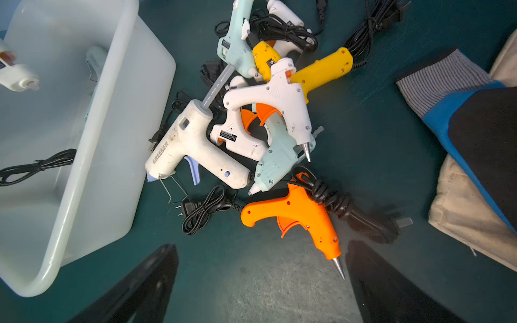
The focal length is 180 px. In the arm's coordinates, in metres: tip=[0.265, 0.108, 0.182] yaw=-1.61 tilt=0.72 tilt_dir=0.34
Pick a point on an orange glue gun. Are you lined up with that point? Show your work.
Orange glue gun: at (295, 210)
Spot straight below the gripper: (294, 217)
Error right in the picture ≈ 0.001 m
Error up in the picture ≈ 0.008 m
Picture right, in the arm's axes = (cos(yaw), sin(yaw)) = (cos(-1.61), sin(-1.61)) = (-0.039, -0.999)
Picture up, in the arm's axes = (-sin(yaw), cos(yaw)) = (0.999, -0.039)
Move = error right × picture right + error up × picture up = 0.001 × (-0.039, -0.999) + 0.008 × (0.999, -0.039) = (0.008, -0.001) m
New position = tip + move = (0.265, 0.108) + (0.008, -0.001) = (0.273, 0.107) m
Distance to move = √(0.008² + (-0.001)²) = 0.008 m
Lined up (within 0.02 m)? 0.008 < 0.02, so yes
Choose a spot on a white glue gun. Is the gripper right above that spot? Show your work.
White glue gun: at (184, 140)
Spot straight below the gripper: (294, 217)
Error right in the picture ≈ -0.163 m
Error up in the picture ≈ 0.102 m
Picture right, in the arm's axes = (cos(yaw), sin(yaw)) = (cos(-1.61), sin(-1.61)) = (-0.039, -0.999)
Picture up, in the arm's axes = (-sin(yaw), cos(yaw)) = (0.999, -0.039)
Move = error right × picture right + error up × picture up = -0.163 × (-0.039, -0.999) + 0.102 × (0.999, -0.039) = (0.108, 0.159) m
New position = tip + move = (0.265, 0.108) + (0.108, 0.159) = (0.373, 0.267) m
Distance to move = √(0.108² + 0.159²) = 0.192 m
Lined up (within 0.02 m)? 0.192 ≥ 0.02, so no
